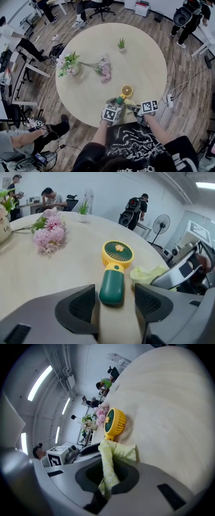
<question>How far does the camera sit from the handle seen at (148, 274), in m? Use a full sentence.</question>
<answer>The distance between the camera and the handle seen at (148, 274) comes out to 0.105 m.</answer>
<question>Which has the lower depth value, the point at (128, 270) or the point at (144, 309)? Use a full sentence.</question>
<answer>Of the point at (128, 270) and the point at (144, 309), the one in front from the camera's view is the point at (144, 309).</answer>
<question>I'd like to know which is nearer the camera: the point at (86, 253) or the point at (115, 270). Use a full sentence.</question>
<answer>Checking the point at (86, 253) against the point at (115, 270), the one with less depth is the point at (115, 270).</answer>
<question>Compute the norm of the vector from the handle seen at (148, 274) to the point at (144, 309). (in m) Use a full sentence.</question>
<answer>A straight line from the handle seen at (148, 274) to the point at (144, 309) would be 0.060 m long.</answer>
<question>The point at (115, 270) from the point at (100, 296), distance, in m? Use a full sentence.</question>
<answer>The direct distance between the point at (115, 270) and the point at (100, 296) works out to 0.047 m.</answer>
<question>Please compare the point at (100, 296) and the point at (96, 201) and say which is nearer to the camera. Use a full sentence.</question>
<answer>The point at (100, 296) and the point at (96, 201) differ in depth, and the closer of them is the point at (100, 296).</answer>
